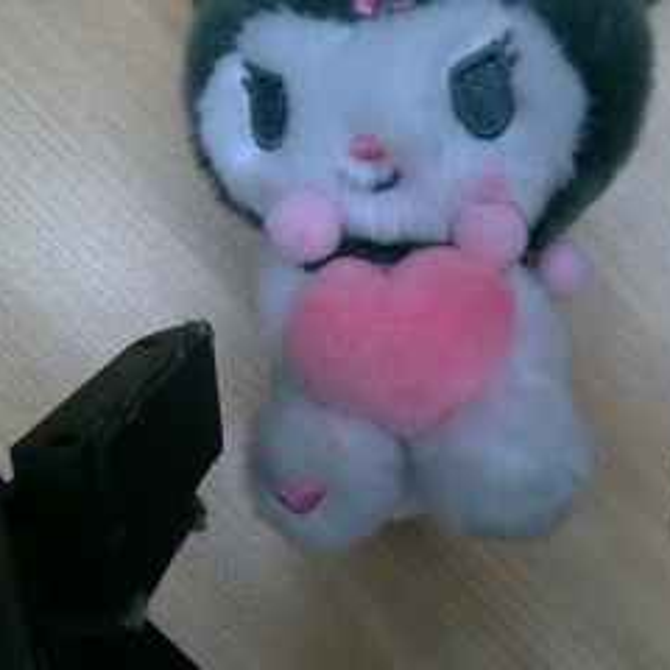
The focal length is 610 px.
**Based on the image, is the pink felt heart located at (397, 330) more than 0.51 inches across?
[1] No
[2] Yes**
2

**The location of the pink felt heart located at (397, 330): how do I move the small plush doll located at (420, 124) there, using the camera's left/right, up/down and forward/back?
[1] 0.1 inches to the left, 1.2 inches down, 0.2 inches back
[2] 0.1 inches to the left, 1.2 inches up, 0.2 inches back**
1

